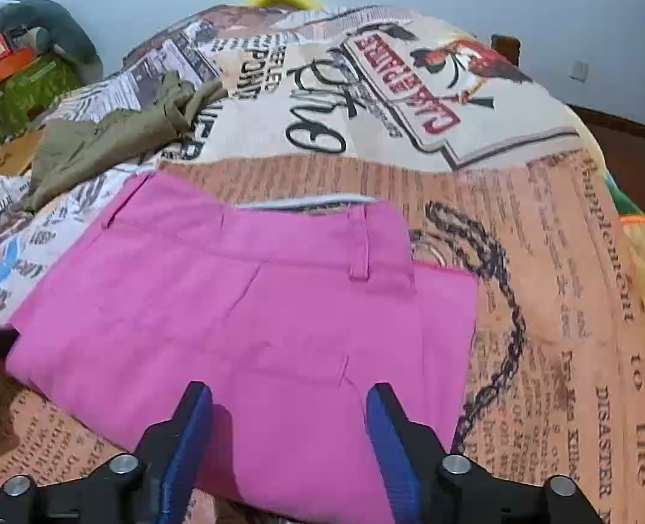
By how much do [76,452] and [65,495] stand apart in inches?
3.91

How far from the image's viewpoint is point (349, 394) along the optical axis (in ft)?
0.457

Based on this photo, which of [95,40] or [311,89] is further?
[95,40]

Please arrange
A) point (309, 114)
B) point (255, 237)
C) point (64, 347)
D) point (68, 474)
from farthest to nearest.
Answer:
1. point (309, 114)
2. point (255, 237)
3. point (64, 347)
4. point (68, 474)

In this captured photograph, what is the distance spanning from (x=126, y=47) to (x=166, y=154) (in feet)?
4.874

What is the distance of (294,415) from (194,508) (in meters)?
0.055

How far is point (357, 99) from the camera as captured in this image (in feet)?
1.246

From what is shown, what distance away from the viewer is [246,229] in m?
0.219

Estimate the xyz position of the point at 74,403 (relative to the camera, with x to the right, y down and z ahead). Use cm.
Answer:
(-11.7, 6.5, 13.9)

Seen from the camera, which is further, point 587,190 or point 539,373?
point 587,190

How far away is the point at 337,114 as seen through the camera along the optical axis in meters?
0.343

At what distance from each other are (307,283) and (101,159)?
0.302 meters

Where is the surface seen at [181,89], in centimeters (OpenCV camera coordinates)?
(-16.7, -21.8, 40.4)

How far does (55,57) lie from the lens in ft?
3.880

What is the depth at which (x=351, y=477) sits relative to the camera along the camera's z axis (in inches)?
4.54

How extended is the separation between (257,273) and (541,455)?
0.176 meters

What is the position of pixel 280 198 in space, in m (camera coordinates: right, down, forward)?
(-0.033, -0.051, 0.292)

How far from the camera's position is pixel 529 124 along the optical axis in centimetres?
30.1

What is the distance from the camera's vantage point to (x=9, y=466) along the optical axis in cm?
11.3

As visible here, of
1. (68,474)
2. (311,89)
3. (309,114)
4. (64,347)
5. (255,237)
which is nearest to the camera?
(68,474)

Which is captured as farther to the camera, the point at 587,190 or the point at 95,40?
the point at 95,40

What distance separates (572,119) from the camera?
0.303 m

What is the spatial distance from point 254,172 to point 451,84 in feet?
0.807
